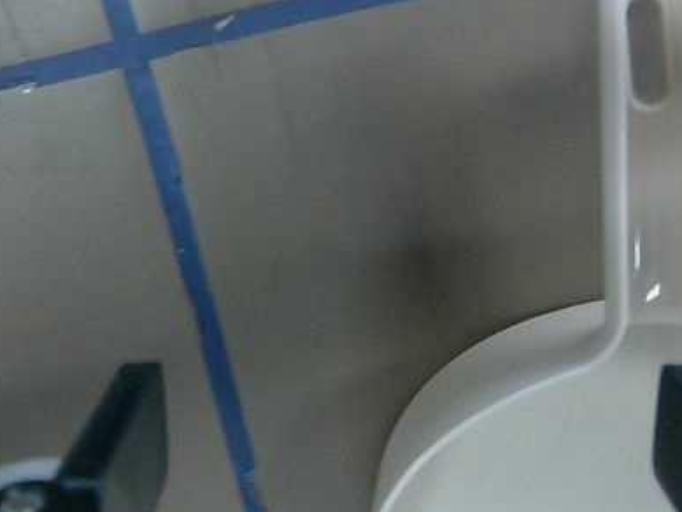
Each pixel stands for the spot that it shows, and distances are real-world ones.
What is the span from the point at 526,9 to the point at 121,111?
0.154 metres

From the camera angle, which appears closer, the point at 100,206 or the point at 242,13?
the point at 242,13

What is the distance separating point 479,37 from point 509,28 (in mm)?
11

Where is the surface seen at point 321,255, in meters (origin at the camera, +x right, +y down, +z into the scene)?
(-0.007, 0.000, 0.313)

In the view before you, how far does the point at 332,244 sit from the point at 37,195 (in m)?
0.114

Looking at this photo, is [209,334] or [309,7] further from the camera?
[209,334]

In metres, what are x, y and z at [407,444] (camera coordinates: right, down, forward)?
(0.026, 0.073, 0.322)

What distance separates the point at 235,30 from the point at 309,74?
0.102ft

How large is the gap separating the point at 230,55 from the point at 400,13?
6.4 cm

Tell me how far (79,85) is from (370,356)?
15.2 centimetres

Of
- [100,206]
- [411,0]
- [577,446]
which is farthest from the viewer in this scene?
[577,446]

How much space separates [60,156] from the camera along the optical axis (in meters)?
0.305

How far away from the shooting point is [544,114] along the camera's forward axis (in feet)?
0.979

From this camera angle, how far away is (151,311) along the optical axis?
320mm

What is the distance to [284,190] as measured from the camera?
30.6 centimetres

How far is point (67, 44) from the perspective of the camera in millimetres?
294

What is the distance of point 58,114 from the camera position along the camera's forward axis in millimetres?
300

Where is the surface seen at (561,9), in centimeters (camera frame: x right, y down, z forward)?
(8.0, -8.9, 28.8)

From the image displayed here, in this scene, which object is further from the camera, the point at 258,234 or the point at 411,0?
the point at 258,234

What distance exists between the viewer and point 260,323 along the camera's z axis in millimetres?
320

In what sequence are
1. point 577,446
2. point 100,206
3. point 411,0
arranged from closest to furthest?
point 411,0 < point 100,206 < point 577,446

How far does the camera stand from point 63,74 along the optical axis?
295 mm

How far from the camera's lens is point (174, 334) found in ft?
1.058
